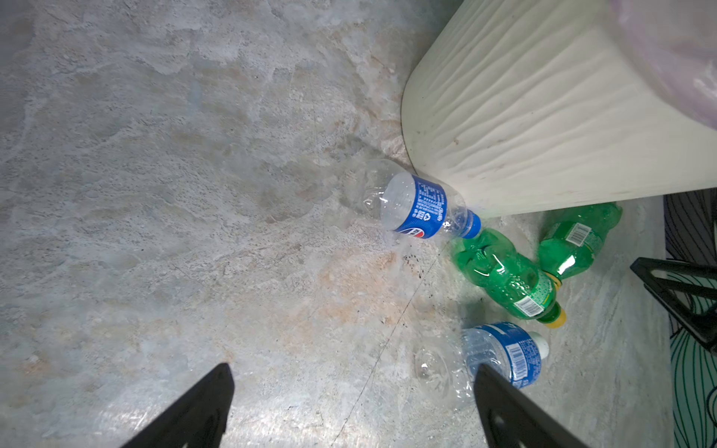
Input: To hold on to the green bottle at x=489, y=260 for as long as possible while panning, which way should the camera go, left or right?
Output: right
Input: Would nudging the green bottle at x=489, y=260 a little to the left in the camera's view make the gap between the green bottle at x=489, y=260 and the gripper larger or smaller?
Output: smaller
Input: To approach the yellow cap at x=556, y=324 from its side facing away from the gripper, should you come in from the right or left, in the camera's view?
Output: right
